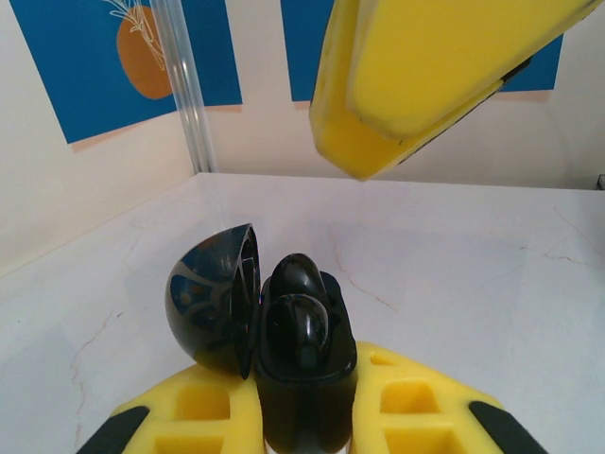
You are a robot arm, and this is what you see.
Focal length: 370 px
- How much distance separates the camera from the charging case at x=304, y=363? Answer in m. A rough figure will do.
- It's roughly 0.07 m from the lens.
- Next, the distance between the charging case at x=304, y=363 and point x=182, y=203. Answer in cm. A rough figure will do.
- 61 cm
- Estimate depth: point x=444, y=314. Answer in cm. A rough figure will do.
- Roughly 32 cm from the viewpoint.
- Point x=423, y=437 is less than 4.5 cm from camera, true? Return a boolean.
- False
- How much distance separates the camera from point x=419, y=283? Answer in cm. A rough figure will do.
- Its depth is about 37 cm.
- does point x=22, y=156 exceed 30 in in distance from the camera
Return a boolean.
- False
